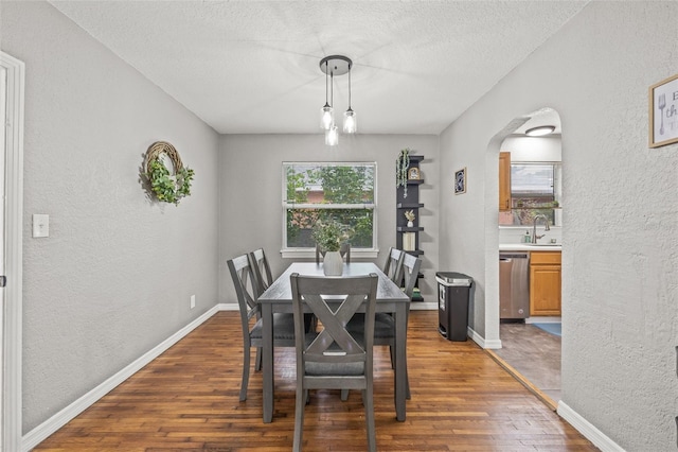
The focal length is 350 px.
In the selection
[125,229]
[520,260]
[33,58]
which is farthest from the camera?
[520,260]

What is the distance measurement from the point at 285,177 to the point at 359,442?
362 centimetres

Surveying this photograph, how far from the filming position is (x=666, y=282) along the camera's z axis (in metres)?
1.51

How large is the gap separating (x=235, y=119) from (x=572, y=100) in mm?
3400

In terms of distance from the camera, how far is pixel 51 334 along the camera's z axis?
201 centimetres

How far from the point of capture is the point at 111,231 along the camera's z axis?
257 centimetres

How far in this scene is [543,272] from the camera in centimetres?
409

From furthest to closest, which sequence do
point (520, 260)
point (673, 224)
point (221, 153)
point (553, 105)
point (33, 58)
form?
point (221, 153) → point (520, 260) → point (553, 105) → point (33, 58) → point (673, 224)

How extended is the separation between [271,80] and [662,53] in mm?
2552

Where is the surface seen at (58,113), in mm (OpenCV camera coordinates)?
(-1667, -671, 2059)

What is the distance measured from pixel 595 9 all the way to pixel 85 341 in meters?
3.67

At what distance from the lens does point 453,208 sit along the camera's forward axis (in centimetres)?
427

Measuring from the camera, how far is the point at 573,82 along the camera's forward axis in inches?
82.4

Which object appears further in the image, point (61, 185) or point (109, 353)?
point (109, 353)

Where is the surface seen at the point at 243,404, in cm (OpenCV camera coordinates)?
(-64, 119, 230)

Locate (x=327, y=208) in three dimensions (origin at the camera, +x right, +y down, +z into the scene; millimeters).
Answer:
(-156, -246, 4859)

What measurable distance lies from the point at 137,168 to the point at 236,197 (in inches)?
76.6

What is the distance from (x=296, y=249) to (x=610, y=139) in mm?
3720

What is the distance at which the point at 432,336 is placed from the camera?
370 cm

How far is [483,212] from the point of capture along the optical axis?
3377 mm

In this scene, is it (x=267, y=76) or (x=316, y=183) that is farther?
(x=316, y=183)

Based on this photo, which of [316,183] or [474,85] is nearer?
[474,85]

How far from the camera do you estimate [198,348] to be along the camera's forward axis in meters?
3.36
